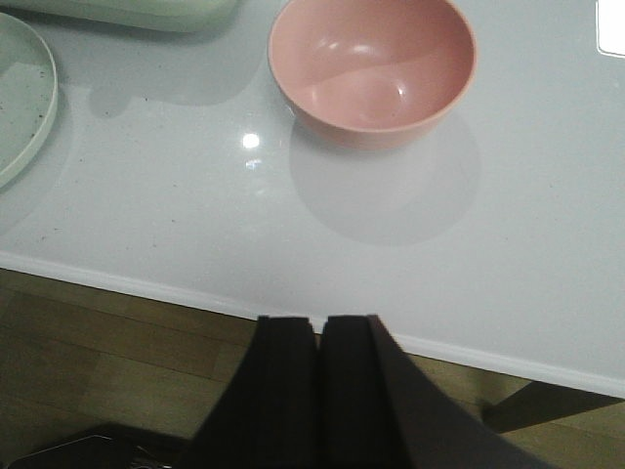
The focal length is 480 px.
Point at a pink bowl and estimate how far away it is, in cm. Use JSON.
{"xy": [369, 72], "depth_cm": 36.8}
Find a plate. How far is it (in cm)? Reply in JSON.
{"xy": [29, 87], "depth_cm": 36.8}
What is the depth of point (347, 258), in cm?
31.9
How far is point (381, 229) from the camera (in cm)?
32.7
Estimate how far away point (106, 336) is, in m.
1.073
